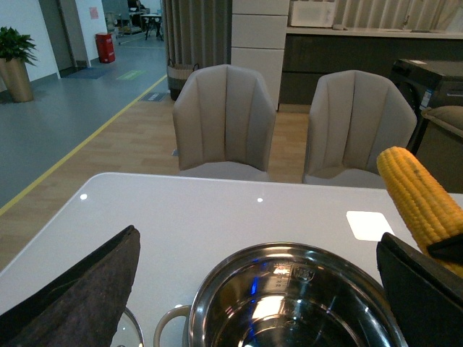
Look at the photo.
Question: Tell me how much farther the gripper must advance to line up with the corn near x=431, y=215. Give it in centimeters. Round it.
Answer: 12 cm forward.

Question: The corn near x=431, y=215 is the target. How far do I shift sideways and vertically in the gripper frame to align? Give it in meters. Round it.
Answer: The gripper should go 0.16 m right and 0.08 m down.

